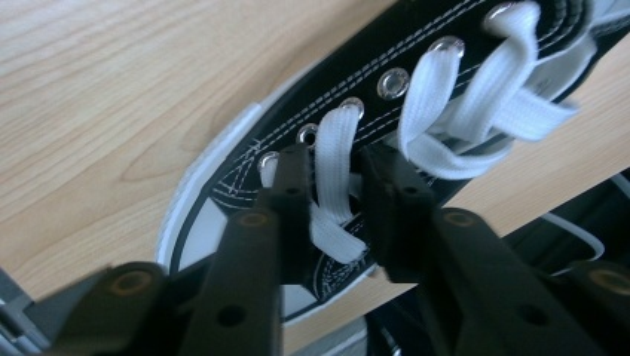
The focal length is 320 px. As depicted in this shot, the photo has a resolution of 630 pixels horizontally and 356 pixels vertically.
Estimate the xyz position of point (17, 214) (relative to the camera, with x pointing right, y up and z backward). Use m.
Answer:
(-0.133, -0.016, -0.142)

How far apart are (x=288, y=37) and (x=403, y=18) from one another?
5.6cm

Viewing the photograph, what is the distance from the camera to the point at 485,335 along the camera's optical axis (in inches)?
2.01

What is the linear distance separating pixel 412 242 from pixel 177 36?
123mm

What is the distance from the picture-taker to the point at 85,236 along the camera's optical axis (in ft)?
0.490

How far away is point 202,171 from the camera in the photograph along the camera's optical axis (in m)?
0.135

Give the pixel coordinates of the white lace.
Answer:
(335, 169)

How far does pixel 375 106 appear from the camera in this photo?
0.378 feet

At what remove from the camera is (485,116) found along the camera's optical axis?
4.23 inches

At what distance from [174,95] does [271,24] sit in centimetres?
5.2

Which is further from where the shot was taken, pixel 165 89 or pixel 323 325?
pixel 323 325

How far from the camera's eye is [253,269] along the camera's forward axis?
0.205 ft

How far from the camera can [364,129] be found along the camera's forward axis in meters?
0.119

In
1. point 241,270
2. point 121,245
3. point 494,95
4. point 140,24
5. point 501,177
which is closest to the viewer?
point 241,270

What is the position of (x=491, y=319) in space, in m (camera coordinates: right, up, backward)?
(0.027, -0.022, -0.050)

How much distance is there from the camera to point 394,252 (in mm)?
86

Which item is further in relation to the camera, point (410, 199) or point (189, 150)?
point (189, 150)

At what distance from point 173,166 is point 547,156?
0.195 meters
